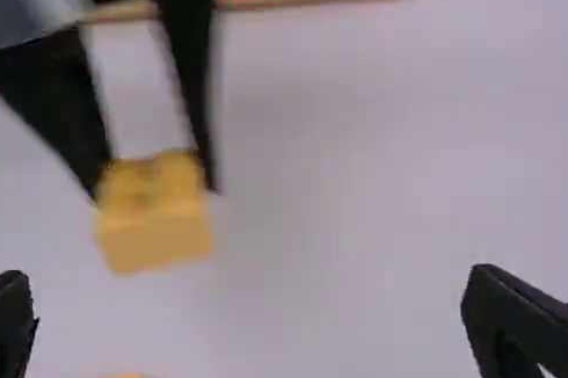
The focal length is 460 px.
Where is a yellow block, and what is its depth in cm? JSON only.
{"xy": [151, 223], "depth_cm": 13.3}
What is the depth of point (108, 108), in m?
0.393
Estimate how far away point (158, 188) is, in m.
0.143
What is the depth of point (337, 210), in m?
0.320
